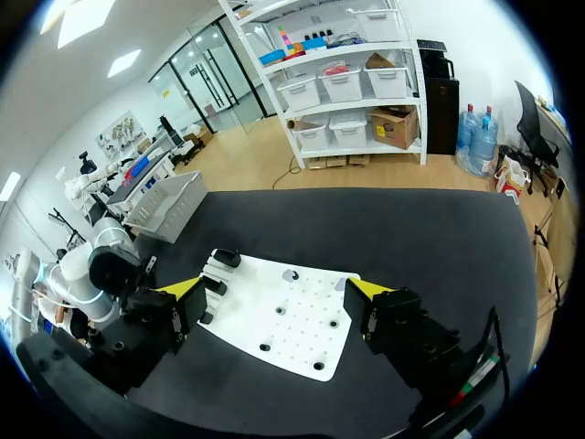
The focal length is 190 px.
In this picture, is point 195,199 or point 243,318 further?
point 195,199

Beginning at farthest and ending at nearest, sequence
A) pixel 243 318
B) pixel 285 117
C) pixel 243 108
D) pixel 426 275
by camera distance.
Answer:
1. pixel 243 108
2. pixel 285 117
3. pixel 243 318
4. pixel 426 275

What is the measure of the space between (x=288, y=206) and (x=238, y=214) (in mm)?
131

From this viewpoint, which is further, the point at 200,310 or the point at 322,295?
the point at 322,295

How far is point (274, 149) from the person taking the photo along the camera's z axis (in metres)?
2.35

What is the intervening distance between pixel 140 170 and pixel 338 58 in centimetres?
231.8

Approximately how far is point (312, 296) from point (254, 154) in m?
2.46

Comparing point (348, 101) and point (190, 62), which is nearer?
point (348, 101)

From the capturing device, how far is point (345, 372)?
0.550 feet

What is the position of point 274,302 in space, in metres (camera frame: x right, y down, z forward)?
(-0.009, 0.135, 0.270)

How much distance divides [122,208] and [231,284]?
1.75 meters

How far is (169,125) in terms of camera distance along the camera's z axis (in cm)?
330.7

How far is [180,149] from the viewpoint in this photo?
3480 mm

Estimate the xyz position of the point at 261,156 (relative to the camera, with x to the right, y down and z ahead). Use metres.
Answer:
(-0.239, -0.707, 2.360)

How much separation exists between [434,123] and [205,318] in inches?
71.17

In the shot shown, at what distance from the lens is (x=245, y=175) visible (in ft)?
7.28

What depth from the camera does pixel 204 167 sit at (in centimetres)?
295.9

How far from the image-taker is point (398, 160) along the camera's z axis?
1402mm

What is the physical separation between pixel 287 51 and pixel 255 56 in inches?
9.92

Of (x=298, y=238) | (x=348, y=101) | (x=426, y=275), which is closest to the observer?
(x=426, y=275)

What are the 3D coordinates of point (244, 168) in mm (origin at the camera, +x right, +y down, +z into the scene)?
(-451, -550, 2331)

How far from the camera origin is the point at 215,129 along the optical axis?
412.3 cm

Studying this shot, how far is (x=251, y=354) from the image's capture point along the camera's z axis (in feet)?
0.73
